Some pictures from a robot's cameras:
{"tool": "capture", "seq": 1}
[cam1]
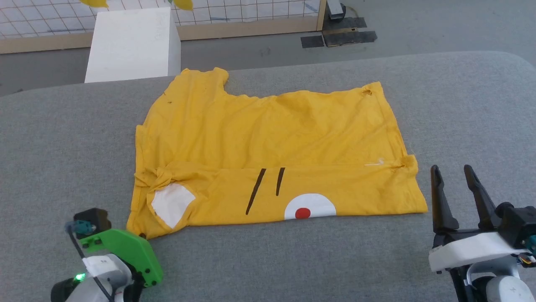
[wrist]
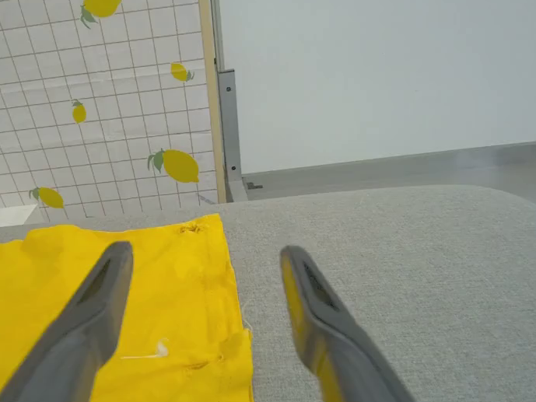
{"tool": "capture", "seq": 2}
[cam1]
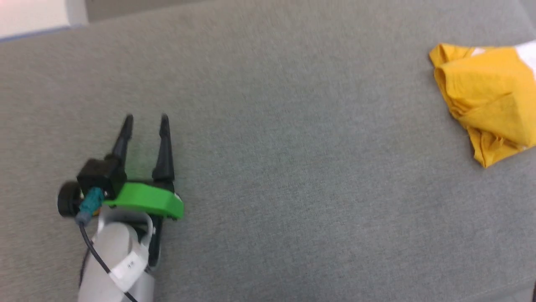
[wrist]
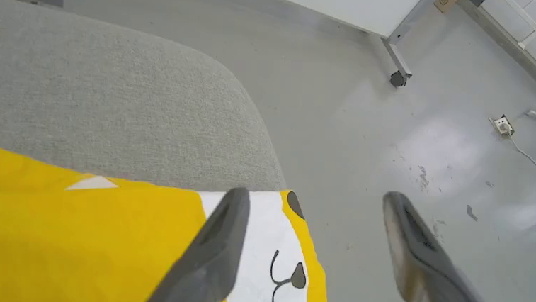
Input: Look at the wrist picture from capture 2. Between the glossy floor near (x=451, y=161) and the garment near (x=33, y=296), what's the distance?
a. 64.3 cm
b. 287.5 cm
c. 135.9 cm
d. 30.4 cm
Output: c
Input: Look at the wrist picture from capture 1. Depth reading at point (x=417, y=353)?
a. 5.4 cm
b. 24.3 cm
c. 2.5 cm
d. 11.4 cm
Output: b
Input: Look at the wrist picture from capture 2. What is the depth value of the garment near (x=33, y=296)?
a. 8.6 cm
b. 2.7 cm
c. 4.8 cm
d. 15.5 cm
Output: d
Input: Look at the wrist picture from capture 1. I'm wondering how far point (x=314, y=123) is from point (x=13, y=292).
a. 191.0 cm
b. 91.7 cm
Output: b
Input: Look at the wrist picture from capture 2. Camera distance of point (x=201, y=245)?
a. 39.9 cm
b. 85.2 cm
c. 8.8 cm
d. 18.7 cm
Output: c
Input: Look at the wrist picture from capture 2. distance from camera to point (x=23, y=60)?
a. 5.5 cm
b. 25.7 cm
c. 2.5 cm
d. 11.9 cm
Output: b
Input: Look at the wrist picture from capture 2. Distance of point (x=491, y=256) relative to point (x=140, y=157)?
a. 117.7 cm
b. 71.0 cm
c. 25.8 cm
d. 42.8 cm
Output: a
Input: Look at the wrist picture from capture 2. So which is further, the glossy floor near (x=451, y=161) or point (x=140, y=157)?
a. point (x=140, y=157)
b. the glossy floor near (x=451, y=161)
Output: b
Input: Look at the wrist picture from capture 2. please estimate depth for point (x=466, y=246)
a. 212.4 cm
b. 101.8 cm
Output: b
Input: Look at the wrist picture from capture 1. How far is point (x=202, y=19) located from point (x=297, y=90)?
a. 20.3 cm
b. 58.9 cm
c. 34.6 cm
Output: c
